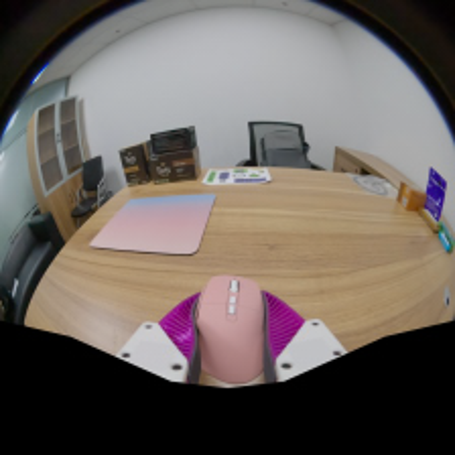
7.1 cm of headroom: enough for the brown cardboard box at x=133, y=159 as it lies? No.
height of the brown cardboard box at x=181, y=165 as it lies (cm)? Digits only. 8.8
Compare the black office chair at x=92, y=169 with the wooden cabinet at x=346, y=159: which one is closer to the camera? wooden cabinet
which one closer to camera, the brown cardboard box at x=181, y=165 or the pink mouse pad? pink mouse pad
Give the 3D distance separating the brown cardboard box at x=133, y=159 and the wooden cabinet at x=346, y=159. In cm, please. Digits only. 130.5
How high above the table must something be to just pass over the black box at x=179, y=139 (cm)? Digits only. 15.8
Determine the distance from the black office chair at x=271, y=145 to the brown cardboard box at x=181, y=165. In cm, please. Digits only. 78.5
